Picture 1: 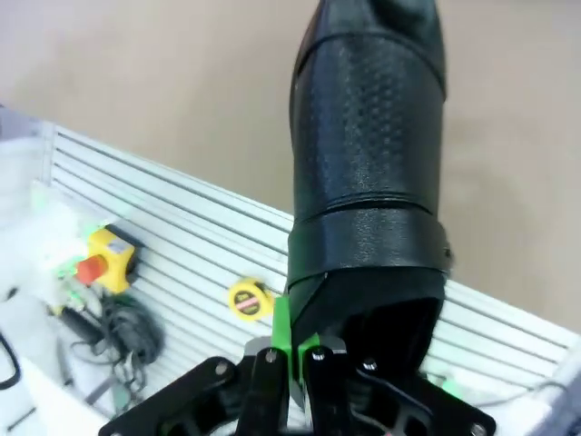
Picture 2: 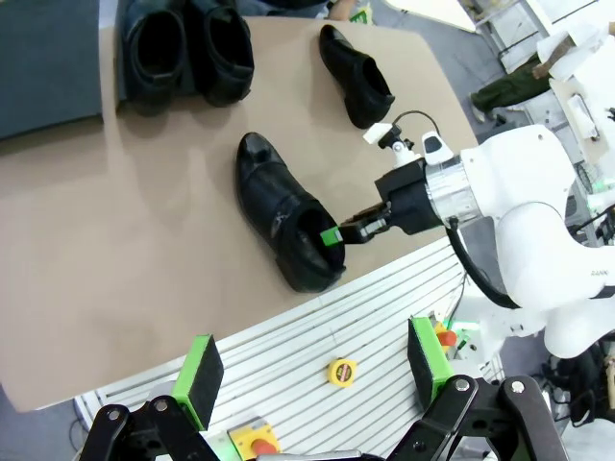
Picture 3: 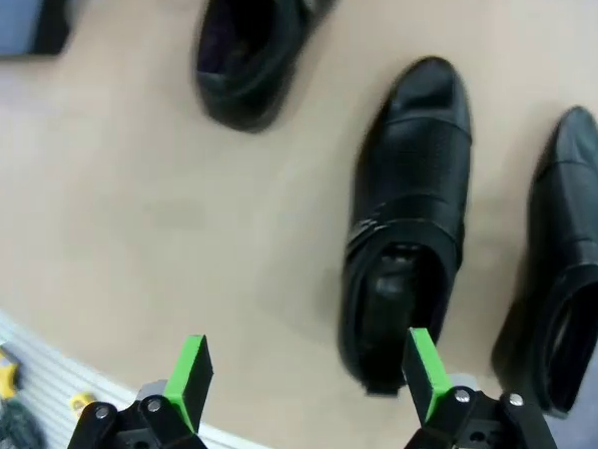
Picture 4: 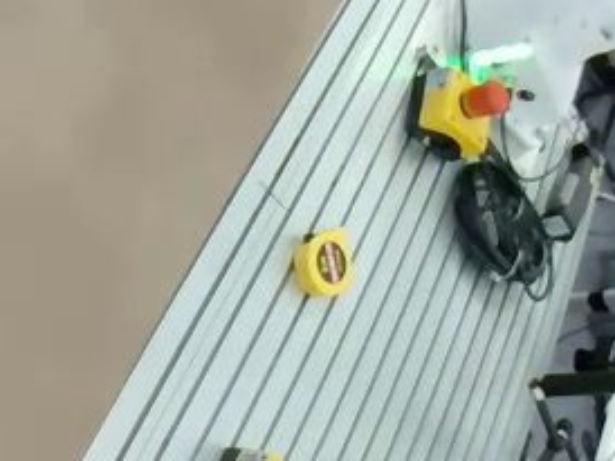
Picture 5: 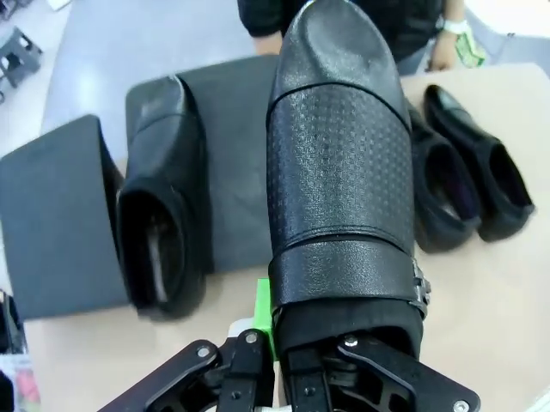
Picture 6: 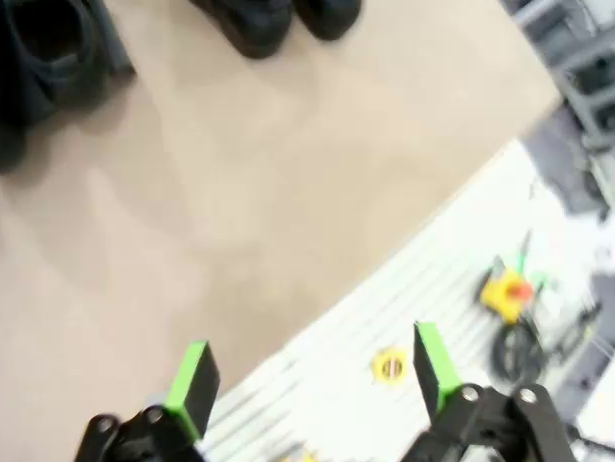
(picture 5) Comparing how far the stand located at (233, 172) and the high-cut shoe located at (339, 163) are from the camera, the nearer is the high-cut shoe.
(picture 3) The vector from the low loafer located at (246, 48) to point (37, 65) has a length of 13.6 in.
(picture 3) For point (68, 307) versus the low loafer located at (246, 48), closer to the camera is the low loafer located at (246, 48).
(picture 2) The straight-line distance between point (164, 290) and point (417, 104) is 29.0 in.
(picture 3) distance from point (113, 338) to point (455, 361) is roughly 14.1 in
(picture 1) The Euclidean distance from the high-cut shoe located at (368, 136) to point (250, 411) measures 4.0 in.
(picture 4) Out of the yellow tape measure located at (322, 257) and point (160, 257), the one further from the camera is the yellow tape measure located at (322, 257).
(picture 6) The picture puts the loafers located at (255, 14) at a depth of 13.8 in.
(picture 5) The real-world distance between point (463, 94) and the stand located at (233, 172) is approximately 17.6 in.
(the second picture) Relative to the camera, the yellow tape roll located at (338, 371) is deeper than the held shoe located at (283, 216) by 8.6 in.
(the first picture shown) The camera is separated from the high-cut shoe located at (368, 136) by 4.7 in.
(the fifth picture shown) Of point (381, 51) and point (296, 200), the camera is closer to point (296, 200).
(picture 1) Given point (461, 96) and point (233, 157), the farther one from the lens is point (233, 157).
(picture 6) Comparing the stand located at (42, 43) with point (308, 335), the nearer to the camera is the stand located at (42, 43).
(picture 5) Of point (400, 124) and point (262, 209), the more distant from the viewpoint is point (262, 209).
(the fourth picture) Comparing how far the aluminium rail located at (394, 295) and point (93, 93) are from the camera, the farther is the aluminium rail located at (394, 295).
